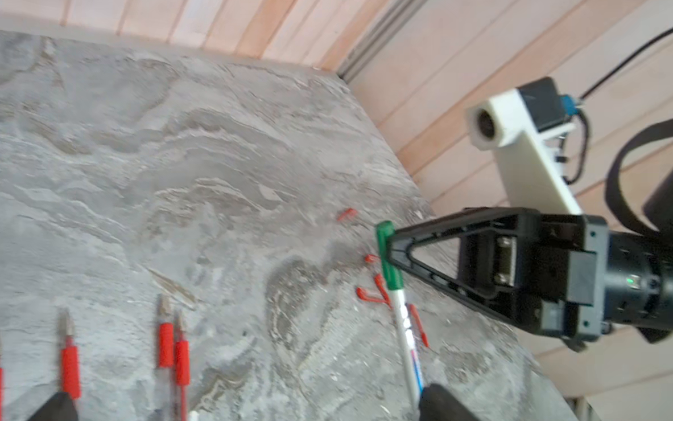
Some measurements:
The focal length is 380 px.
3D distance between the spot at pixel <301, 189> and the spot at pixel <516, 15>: 48.6 cm
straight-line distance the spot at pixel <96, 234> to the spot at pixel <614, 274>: 33.8 cm
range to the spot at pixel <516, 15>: 71.0 cm
